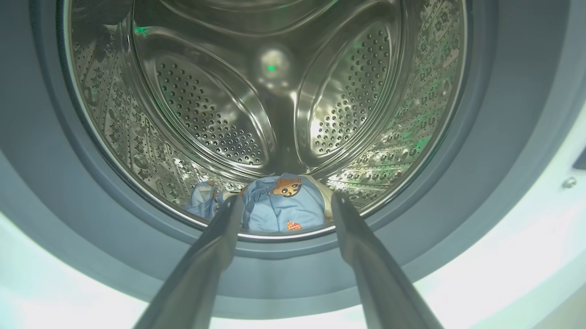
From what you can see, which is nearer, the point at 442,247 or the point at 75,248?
the point at 75,248

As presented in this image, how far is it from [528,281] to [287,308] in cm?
19.0

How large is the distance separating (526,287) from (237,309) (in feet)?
0.752

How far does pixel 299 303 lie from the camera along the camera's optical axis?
19.6cm

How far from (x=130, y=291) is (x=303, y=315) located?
13.0 cm

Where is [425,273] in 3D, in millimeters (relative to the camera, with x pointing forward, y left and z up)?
(171, -102, -87)

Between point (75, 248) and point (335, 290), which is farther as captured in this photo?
point (335, 290)

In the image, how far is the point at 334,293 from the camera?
7.98 inches

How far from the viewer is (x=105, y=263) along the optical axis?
0.465 ft

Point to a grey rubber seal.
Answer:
(46, 183)

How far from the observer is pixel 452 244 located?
6.38 inches

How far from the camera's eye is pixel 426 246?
0.175 meters

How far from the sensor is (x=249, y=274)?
210 mm

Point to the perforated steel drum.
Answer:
(206, 114)

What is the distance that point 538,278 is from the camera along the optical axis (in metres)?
0.161

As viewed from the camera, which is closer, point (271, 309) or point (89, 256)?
point (89, 256)

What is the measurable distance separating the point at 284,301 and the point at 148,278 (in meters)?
0.109

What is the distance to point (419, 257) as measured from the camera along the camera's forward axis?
0.176 meters

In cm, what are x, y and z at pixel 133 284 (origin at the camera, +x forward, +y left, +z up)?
(15.0, 10.7, -8.5)
